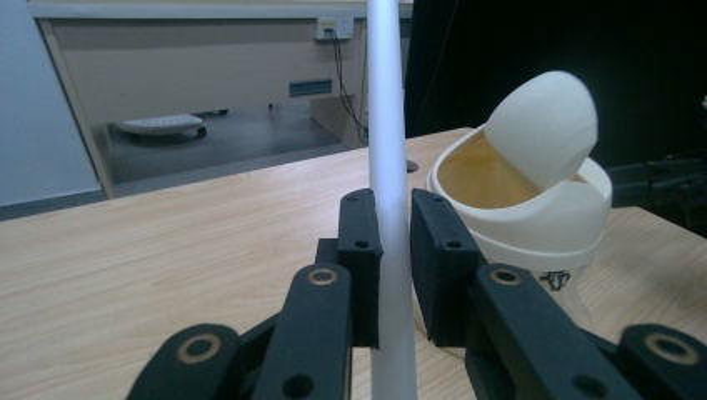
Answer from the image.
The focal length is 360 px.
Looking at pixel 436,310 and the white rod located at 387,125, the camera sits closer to pixel 436,310.
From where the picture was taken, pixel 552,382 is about 0.047 m away.
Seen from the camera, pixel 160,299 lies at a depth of 0.345 m.
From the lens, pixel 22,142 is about 1.220 m away.
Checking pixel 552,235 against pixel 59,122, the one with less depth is pixel 552,235.
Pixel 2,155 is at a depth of 1.213 m.
